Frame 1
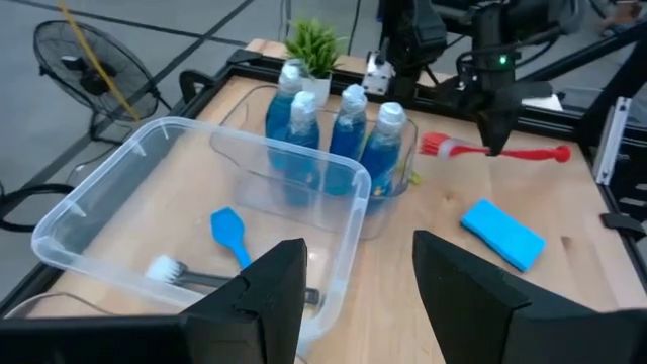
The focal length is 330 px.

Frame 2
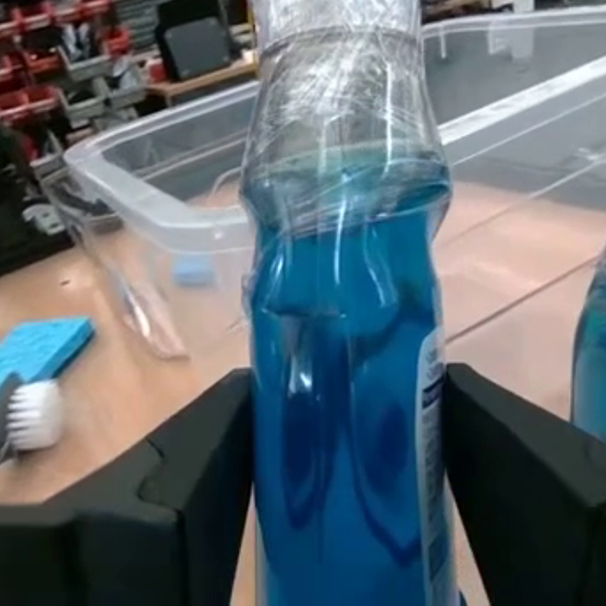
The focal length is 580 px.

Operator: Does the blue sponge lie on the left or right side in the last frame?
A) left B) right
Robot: A
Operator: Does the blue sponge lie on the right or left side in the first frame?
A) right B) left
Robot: A
